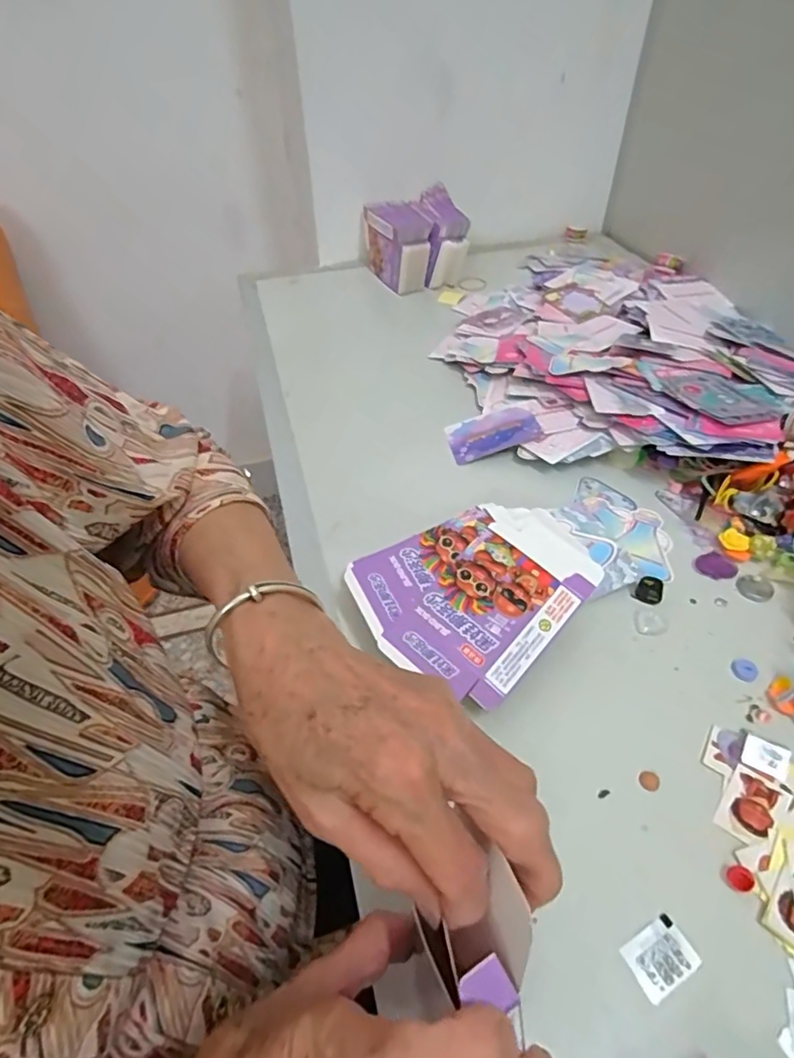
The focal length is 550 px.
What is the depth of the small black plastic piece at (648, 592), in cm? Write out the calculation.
Endpoints: (632, 591), (663, 591)
Physical size ≈ 2.3 cm
Size in the image = 663 - 632 = 31 px
Depth = focal length · physical size / size in the image = 550 · 2.3 / 31 = 40.8 cm
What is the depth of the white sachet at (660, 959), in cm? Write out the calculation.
Endpoints: (634, 978), (685, 936)
Physical size ≈ 3.2 cm
Size in the image = √((685 - 634)² + (978 - 936)²) = 66 px
Depth = focal length · physical size / size in the image = 550 · 3.2 / 66 = 26.7 cm
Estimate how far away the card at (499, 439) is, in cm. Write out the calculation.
Endpoints: (449, 450), (536, 417)
Physical size ≈ 9.3 cm
Size in the image = √((536 - 449)² + (450 - 417)²) = 93 px
Depth = focal length · physical size / size in the image = 550 · 9.3 / 93 = 55.0 cm
